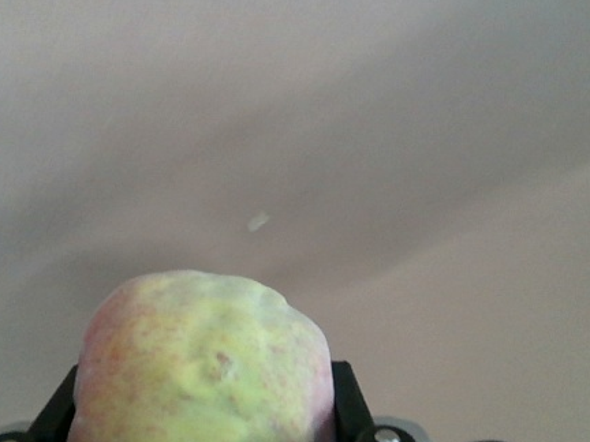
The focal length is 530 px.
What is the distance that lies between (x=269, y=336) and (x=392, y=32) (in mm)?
146

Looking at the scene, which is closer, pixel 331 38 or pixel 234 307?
pixel 234 307

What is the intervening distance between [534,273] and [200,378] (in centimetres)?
21.6

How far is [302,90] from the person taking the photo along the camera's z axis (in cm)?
22.1

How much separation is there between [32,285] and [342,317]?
0.148 m

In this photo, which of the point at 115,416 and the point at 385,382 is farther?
the point at 385,382

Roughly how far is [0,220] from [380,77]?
0.572 feet

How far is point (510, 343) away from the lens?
29.3cm

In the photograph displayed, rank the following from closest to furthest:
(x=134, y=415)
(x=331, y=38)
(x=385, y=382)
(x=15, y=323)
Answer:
1. (x=134, y=415)
2. (x=331, y=38)
3. (x=15, y=323)
4. (x=385, y=382)

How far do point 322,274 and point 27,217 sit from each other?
13.7 cm

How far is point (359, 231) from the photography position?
0.251 metres

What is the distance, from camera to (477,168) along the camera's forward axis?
0.249m

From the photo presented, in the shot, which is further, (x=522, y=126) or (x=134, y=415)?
(x=522, y=126)

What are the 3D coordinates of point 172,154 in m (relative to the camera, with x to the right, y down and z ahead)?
(-0.052, -0.028, 0.221)

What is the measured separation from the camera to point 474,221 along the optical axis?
10.23 inches

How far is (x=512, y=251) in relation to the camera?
0.887 feet

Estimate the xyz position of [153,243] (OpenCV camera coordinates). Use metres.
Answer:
(-0.064, 0.010, 0.235)

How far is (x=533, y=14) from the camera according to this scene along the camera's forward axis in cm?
22.5

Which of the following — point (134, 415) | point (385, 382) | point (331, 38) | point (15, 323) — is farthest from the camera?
point (385, 382)

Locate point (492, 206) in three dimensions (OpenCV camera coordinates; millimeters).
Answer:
(93, -7, 258)

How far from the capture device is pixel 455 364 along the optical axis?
0.292m

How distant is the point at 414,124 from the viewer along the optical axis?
0.235 metres

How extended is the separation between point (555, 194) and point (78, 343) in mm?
238
